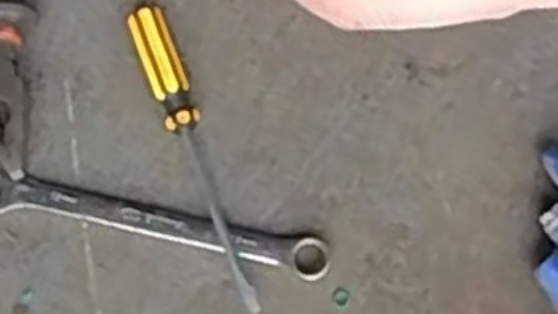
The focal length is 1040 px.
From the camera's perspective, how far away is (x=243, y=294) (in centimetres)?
51.5

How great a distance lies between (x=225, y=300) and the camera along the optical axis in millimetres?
523

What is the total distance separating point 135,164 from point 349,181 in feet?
0.37

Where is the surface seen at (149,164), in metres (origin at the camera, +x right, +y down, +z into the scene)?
(-0.067, 0.004, 0.538)

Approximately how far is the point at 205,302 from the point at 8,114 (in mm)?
137

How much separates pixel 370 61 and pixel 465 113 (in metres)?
0.06

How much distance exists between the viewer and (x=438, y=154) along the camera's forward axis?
55.1 cm

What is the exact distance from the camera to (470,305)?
531mm

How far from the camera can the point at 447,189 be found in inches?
21.49

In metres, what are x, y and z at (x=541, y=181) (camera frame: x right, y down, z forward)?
(0.134, 0.013, 0.545)

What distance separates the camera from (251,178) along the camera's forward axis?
1.776ft

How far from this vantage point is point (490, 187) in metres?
0.55

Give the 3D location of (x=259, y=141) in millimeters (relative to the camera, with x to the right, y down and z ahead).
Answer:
(-10, -8, 545)

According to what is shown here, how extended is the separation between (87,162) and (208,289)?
9.0 cm

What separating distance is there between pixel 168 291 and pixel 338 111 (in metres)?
0.13

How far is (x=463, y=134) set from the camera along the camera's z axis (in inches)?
21.76

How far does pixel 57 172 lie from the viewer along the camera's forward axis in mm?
531

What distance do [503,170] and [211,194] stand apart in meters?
0.15
